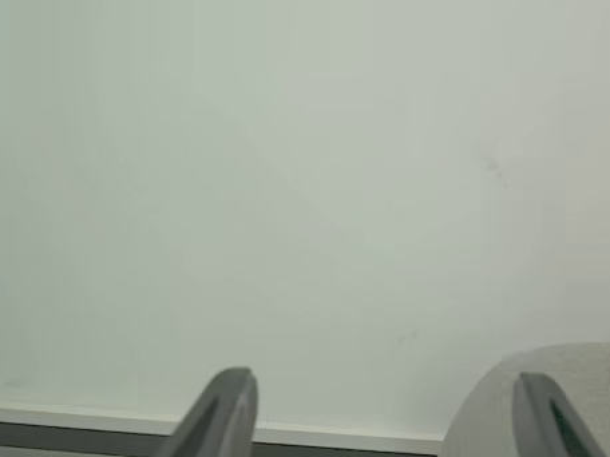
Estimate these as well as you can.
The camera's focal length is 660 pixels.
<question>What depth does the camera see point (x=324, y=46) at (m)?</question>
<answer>about 0.686 metres</answer>
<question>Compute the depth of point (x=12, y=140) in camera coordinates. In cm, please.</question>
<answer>about 75.9 centimetres</answer>
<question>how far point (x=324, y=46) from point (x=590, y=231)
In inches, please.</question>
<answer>about 13.4 inches</answer>
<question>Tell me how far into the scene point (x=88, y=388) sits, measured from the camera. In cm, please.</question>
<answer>about 84.2 centimetres</answer>
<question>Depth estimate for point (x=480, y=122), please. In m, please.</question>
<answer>about 0.681 metres</answer>
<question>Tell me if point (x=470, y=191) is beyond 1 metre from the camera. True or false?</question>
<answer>false</answer>
